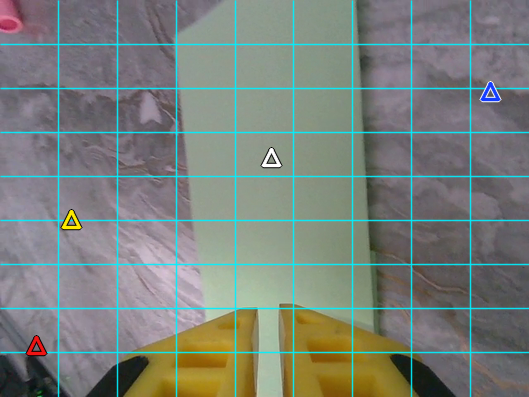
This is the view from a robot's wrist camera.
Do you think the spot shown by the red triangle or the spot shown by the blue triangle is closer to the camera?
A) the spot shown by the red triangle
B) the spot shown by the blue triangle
B)

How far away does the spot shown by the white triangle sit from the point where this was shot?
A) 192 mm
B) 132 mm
B)

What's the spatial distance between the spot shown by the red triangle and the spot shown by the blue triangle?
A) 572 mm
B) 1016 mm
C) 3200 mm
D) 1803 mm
A)

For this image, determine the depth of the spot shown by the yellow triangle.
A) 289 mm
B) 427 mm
A)

